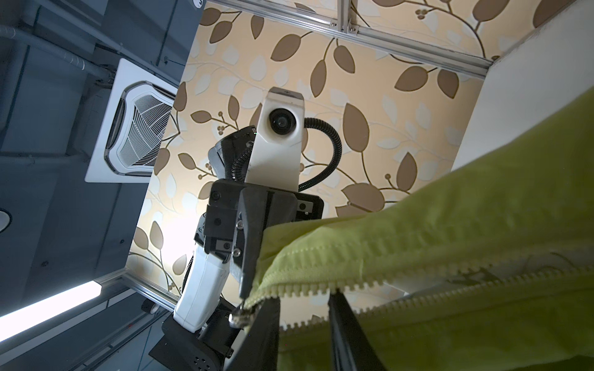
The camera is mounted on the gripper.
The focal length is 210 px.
### Which of the spot at pixel (199, 63) and the metal slider at (238, 316) is the camera farther from?
the spot at pixel (199, 63)

### Range to the spot at pixel (385, 79)?
approx. 65.2 centimeters

### depth check: the spot at pixel (458, 110) vs the spot at pixel (258, 71), which is farther
the spot at pixel (258, 71)

### I'd like to know which is nearer the camera: the spot at pixel (221, 35) or the spot at pixel (90, 129).
the spot at pixel (221, 35)

